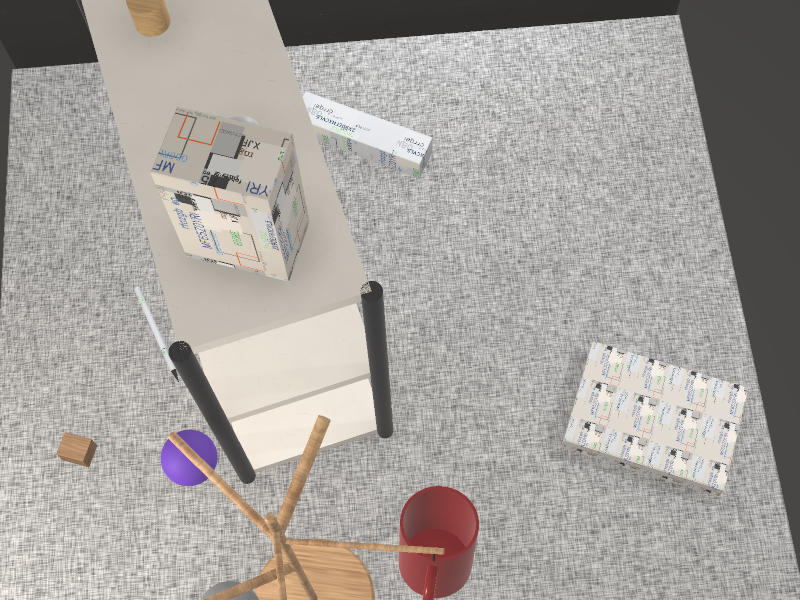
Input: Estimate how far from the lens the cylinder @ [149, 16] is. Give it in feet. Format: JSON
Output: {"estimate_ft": 3.7}
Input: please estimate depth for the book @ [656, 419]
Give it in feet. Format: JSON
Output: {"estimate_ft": 4.7}
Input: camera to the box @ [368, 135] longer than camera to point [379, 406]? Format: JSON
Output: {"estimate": true}
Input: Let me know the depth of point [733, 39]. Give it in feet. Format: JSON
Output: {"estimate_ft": 8.0}
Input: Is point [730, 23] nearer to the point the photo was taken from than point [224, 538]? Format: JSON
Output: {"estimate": false}
